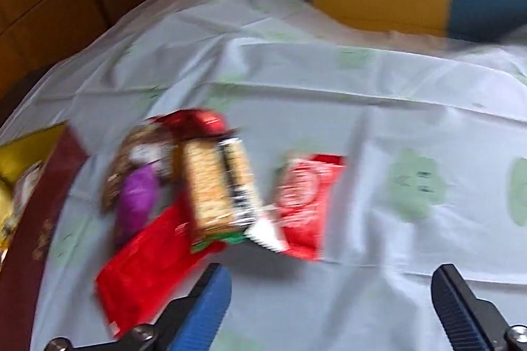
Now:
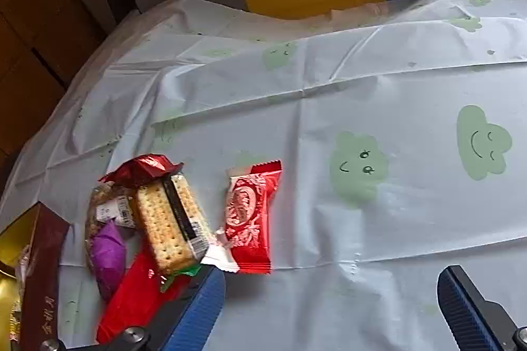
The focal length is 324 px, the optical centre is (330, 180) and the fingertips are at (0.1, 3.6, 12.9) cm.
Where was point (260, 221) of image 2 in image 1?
[318, 208]
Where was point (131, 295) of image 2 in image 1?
[150, 247]
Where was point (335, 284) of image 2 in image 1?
[375, 287]
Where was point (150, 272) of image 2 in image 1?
[179, 229]
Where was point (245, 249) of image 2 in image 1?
[297, 231]
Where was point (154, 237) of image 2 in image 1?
[197, 194]
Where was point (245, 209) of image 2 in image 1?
[303, 192]
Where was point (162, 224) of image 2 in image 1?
[209, 182]
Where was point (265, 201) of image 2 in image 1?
[326, 190]
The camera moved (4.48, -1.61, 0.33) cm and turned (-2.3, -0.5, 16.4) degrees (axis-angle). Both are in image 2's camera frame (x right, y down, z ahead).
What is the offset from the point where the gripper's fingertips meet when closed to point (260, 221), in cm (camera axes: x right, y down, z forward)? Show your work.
Match in image 1: (318, 208)
Lens distortion: small
Corrected for the turn = (318, 208) rotated by (2.3, 0.5, -16.4) degrees = (327, 197)
Disparity in x = 327 - 260 = 67 px
Pixels from centre = 327 - 330 = -3 px
Depth = (focal length * move right - pixels from centre * move ahead) / disparity = (324 * 4.48 - (-3) * 0.33) / 67 = (1451.52 - (-0.99)) / 67 = 1452.51 / 67 = 21.7 cm
Right of the camera = (x - centre x) * depth / focal length = (260 - 330) * 21.7 / 324 = -4.7 cm
Down from the camera = (y - centre y) * depth / focal length = (221 - 180) * 21.7 / 324 = 2.7 cm
From the fingertips = (right, down, depth) - fingertips = (-4.7, 2.7, 21.7) - (0.1, 3.6, 12.9) = (-4.8, -0.9, 8.8) cm
Would the fingertips close on that exact spot? no
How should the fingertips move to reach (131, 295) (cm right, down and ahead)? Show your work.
Match in image 1: (150, 247)
Lens distortion: too large to triangulate
Depth by eye ≈ 20.3 cm
Right of the camera ≈ -15.3 cm
Down from the camera ≈ 8.9 cm
From the fingertips = (right, down, depth) - fingertips = (-15.3, 8.9, 20.3) - (0.1, 3.6, 12.9) = (-15.4, 5.3, 7.4) cm
Would the fingertips close on that exact spot? no
